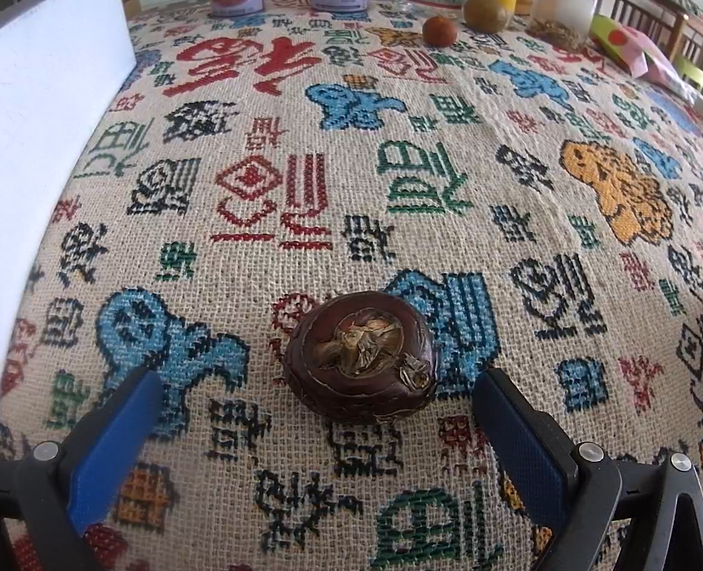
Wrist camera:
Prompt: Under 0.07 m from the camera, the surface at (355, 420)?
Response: no

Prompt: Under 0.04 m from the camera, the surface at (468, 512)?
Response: no

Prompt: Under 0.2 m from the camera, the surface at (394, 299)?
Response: yes

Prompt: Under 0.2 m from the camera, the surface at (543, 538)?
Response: yes

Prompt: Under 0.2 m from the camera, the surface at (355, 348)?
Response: yes

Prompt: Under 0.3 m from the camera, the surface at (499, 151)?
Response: yes

